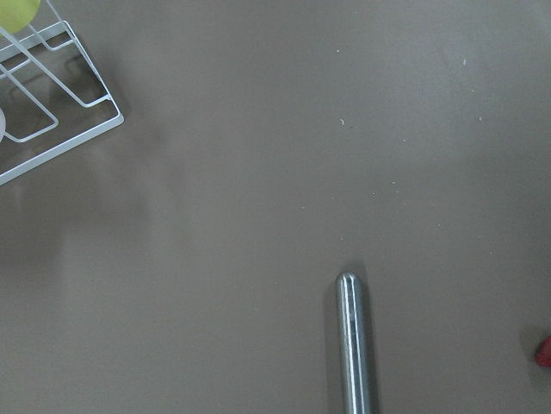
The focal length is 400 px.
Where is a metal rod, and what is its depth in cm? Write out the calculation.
Location: (349, 285)
Opposite edges: (340, 344), (365, 342)
Span in the image = √((365 − 340)² + (344 − 342)²) = 25 px
True span ≈ 2.2 cm
Depth = focal length × true span / span in the image = 400 × 2.2 / 25 = 35.2 cm
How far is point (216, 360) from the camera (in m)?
0.36
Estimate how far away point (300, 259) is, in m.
0.39
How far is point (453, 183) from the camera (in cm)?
41.8
